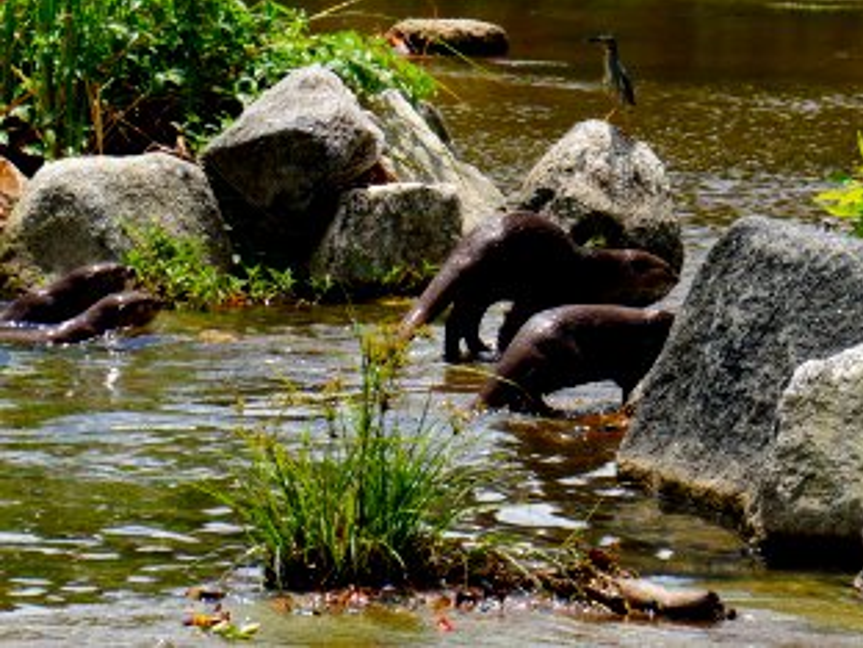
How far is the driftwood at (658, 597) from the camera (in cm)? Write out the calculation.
Edges: (584, 589), (731, 611)
Physical size: about 36.4 cm
Size in pixels = sqrt((731 - 584)^2 + (611 - 589)^2) = 149 px
Focal length: about 5480 px
Depth = focal length * physical size / size in pixels = 5480 * 36.4 / 149 = 1338.7 cm
